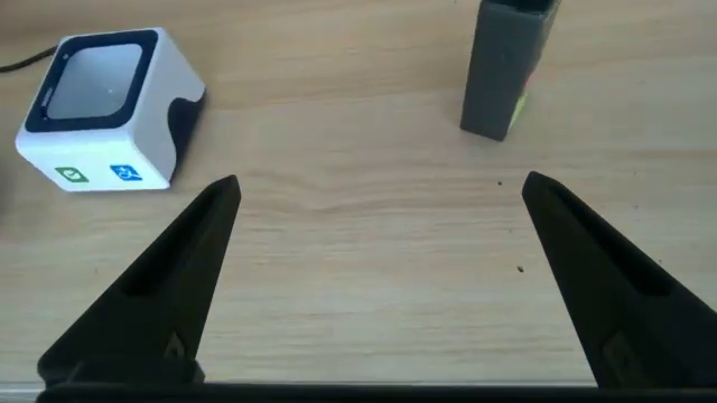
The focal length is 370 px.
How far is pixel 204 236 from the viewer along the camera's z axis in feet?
0.303

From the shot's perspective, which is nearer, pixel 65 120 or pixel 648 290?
pixel 648 290

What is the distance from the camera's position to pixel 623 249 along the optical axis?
84 mm

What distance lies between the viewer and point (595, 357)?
0.083 meters

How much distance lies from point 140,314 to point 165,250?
18mm

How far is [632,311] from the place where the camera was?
71 millimetres

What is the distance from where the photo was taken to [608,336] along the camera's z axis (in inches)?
3.10

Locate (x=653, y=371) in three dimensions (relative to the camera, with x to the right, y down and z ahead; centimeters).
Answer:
(5.4, 3.1, 6.6)

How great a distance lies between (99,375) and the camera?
0.058 metres

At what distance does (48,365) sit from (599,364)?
10.9 centimetres

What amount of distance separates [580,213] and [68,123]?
302 mm

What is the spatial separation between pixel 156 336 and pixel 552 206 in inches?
3.97

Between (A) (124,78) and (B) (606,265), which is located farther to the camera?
(A) (124,78)

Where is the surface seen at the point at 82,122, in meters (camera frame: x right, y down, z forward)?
(-0.186, -0.053, 0.245)

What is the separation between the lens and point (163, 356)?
0.069 meters

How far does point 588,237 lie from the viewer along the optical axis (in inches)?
3.47

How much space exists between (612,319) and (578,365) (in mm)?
134

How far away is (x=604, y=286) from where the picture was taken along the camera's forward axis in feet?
0.260

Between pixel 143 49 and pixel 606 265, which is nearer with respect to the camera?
pixel 606 265

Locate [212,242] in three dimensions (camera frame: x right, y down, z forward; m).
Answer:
(-0.039, 0.011, 0.097)

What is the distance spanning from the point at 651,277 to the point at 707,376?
23 millimetres
